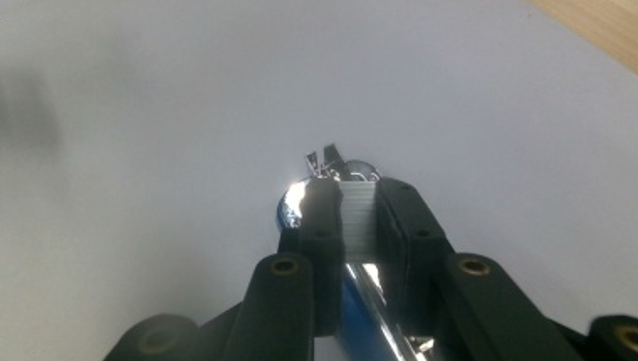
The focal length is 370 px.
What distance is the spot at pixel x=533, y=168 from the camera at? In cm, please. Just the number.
19.2
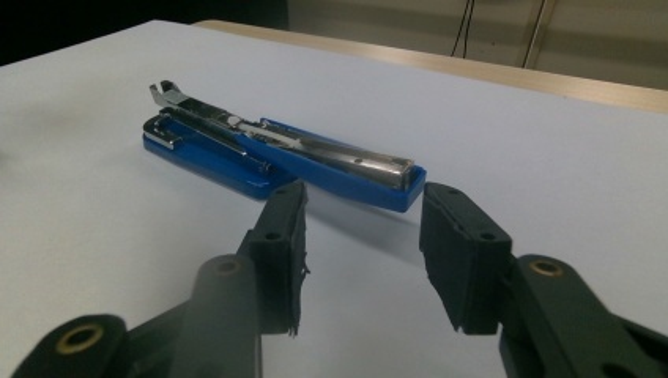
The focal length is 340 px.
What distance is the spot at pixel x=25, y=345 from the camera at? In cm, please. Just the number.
14.5
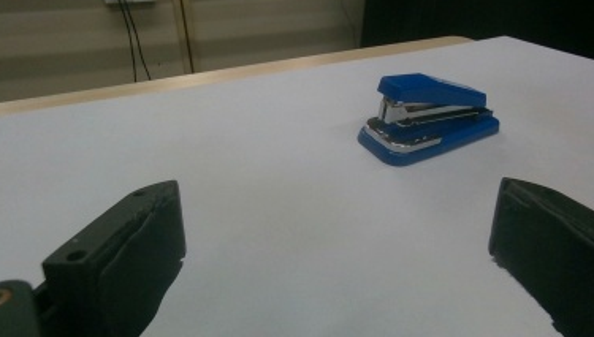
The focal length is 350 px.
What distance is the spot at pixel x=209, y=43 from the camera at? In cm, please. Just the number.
145.7
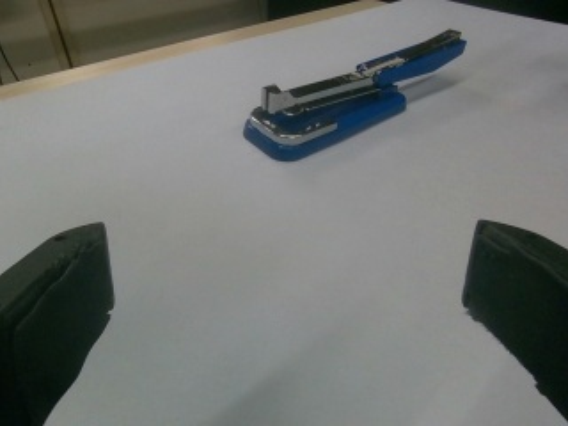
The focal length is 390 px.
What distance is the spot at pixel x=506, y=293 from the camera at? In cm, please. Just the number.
8.4
